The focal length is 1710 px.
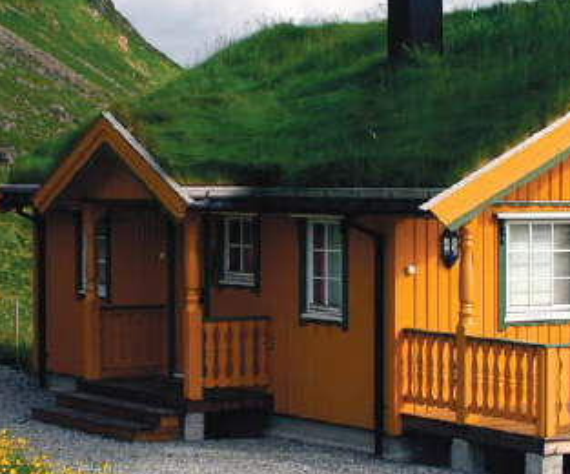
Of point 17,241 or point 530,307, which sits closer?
point 530,307

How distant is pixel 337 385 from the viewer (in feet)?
62.5

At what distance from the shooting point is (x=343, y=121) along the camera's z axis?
20301 millimetres

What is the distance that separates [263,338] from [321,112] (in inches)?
117

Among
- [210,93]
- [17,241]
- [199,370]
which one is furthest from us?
[17,241]

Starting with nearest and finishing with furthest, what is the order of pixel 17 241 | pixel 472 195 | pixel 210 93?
pixel 472 195
pixel 210 93
pixel 17 241

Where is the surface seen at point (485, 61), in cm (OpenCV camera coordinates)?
(236, -208, 2015)

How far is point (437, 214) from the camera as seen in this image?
1647 cm

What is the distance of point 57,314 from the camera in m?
24.6

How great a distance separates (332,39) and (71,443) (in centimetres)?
808

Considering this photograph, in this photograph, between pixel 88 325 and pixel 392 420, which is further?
pixel 88 325

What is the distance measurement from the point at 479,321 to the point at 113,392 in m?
5.12

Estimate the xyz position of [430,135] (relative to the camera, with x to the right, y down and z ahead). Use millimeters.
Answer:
(1568, -1090, 18419)

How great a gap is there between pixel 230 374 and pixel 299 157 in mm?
2646

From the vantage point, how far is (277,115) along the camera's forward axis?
72.0ft

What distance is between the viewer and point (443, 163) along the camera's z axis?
56.9ft

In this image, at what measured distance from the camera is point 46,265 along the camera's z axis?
24.9 metres

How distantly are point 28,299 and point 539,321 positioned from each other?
22.6 meters

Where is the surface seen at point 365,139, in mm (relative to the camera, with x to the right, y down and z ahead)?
(903, -1098, 19311)

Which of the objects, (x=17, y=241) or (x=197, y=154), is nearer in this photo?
(x=197, y=154)

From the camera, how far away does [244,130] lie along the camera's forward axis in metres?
21.4

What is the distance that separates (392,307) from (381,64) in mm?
4880

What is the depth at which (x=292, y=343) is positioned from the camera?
19810 mm
